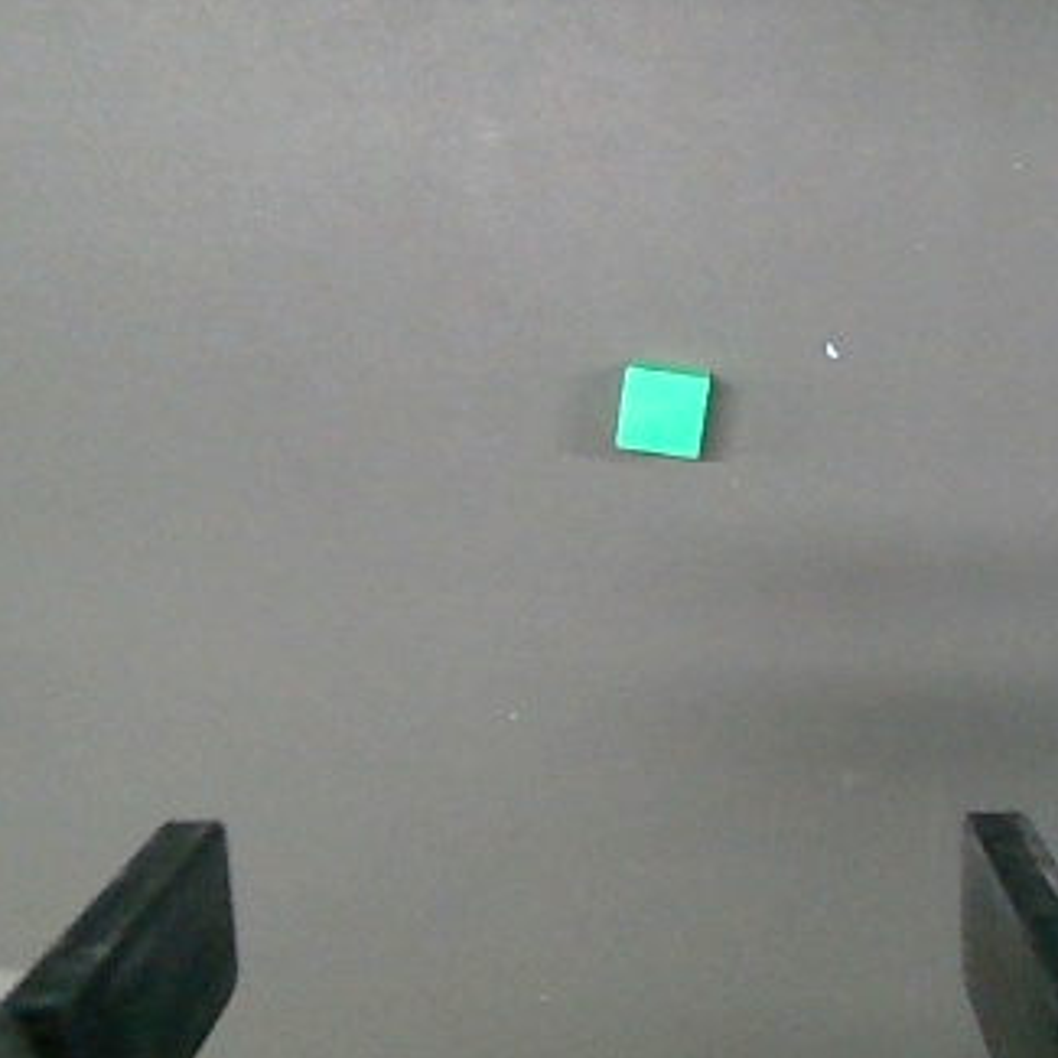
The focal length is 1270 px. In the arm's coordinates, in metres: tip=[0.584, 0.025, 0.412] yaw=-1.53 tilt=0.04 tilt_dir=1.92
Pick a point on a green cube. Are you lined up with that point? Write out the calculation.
Green cube: at (659, 395)
Where the gripper would land: (692, 470)
Offset right in the picture ~ -0.014 m
Offset up in the picture ~ 0.037 m
Picture right, in the arm's axes = (cos(yaw), sin(yaw)) = (cos(-1.53), sin(-1.53)) = (0.041, -0.999)
Picture up, in the arm's axes = (-sin(yaw), cos(yaw)) = (0.999, 0.041)
Move = offset right * picture right + offset up * picture up = -0.014 * (0.041, -0.999) + 0.037 * (0.999, 0.041) = (0.036, 0.016) m
Target = tip + move = (0.584, 0.025) + (0.036, 0.016) = (0.620, 0.041) m
Length of the move = sqrt(0.036**2 + 0.016**2) = 0.039 m
Lined up (within 0.02 m)? 0.039 >= 0.02, so no
